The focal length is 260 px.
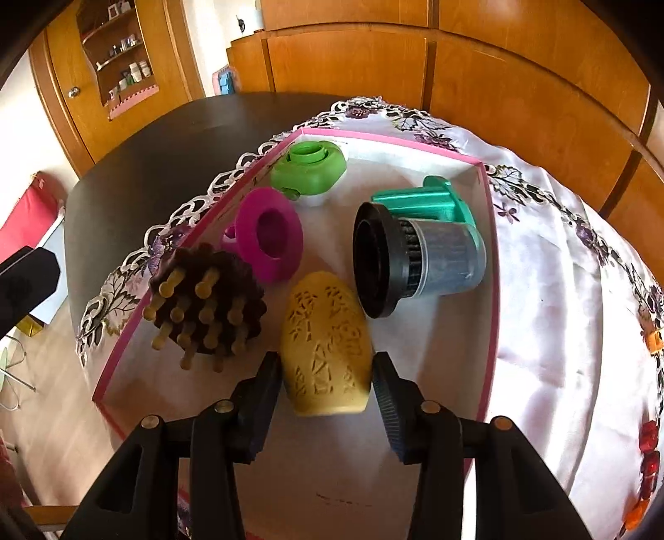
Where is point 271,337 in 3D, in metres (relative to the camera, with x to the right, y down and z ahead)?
(-0.031, 0.027, 0.140)

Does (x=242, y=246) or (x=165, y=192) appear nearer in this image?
(x=242, y=246)

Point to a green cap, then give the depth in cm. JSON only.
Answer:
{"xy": [309, 166], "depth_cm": 16.7}

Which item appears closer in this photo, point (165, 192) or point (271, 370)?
point (271, 370)

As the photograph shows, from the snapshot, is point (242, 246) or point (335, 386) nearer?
point (335, 386)

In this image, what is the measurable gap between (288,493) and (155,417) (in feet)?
0.25

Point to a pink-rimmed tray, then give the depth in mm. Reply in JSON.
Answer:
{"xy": [492, 291], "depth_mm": 117}

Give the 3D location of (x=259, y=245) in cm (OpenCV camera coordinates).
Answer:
(-3.8, -2.5, 14.0)

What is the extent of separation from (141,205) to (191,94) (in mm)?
1729

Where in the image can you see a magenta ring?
[270, 235]

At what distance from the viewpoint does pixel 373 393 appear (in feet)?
0.39

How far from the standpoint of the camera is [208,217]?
0.16m

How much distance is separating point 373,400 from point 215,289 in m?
0.09

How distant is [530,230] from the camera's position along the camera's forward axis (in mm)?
176

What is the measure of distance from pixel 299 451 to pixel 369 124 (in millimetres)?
356

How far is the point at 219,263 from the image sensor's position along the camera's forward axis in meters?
0.11

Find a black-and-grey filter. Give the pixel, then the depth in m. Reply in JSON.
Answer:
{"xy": [415, 262], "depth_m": 0.112}

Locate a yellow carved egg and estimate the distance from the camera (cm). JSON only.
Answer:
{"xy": [326, 345], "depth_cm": 10.5}

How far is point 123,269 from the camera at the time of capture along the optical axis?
0.609 feet

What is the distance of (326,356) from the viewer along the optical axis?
0.10m

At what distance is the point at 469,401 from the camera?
0.346 feet

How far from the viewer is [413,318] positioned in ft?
0.46
